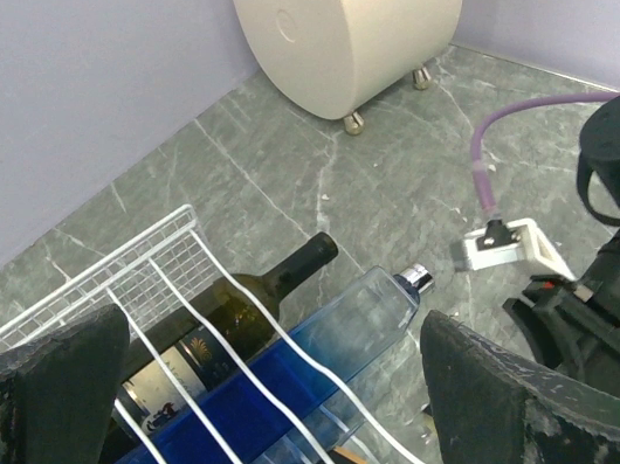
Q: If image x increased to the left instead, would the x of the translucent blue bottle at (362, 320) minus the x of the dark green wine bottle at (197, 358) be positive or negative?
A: negative
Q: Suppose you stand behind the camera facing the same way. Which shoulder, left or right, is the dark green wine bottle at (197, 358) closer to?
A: left
